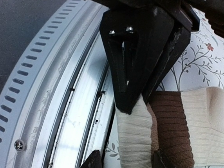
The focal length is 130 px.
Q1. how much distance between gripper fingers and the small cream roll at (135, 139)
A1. ~1.5 centimetres.

